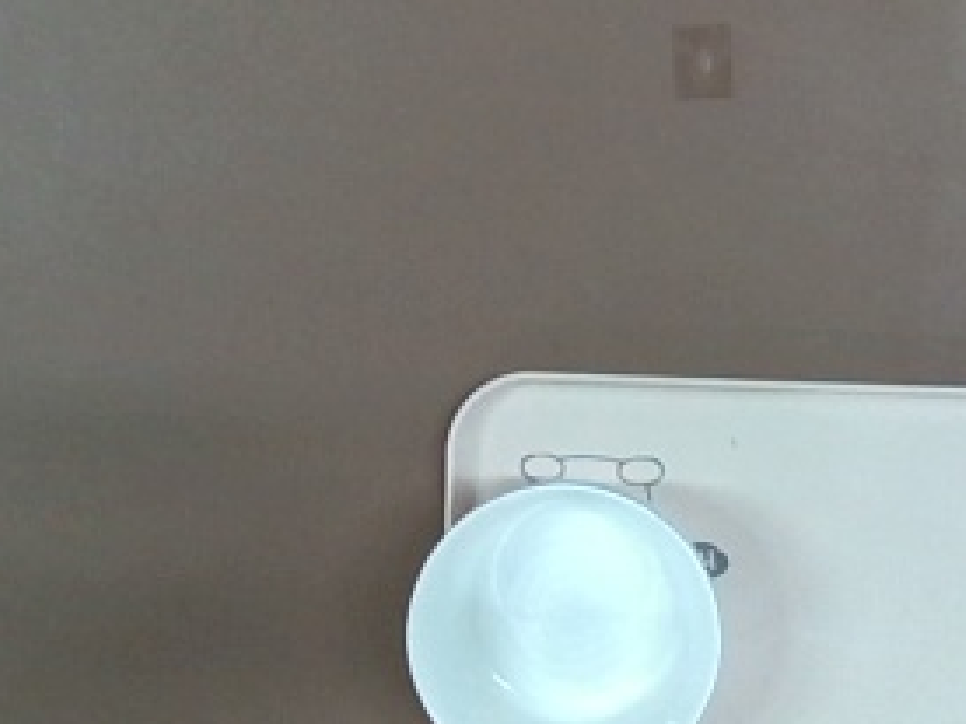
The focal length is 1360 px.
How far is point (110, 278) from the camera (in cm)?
55.9
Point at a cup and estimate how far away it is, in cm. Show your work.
Position in the image: (565, 631)
Endpoints: (407, 636), (719, 636)
Size in the image = 719 - 407 = 312 px
Real size ~ 11.9 cm
Distance = focal length * real size / size in the image = 1360 * 11.9 / 312 = 51.9 cm
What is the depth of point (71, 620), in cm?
57.0
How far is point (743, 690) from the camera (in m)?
0.57
